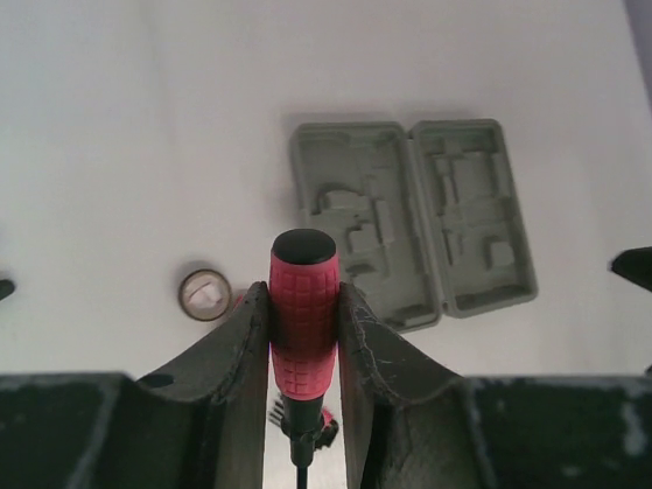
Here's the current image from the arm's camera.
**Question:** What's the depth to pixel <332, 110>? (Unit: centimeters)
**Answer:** 44.8 cm or so.

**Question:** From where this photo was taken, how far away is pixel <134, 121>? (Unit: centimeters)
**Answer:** That's 37.0 cm.

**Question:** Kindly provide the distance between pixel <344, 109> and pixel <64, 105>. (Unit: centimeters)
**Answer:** I get 25.0 cm.

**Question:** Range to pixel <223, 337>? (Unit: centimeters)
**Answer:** Approximately 9.7 cm.

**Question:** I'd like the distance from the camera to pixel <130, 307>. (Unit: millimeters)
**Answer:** 348 mm.

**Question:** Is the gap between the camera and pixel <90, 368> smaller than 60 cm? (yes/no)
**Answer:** yes

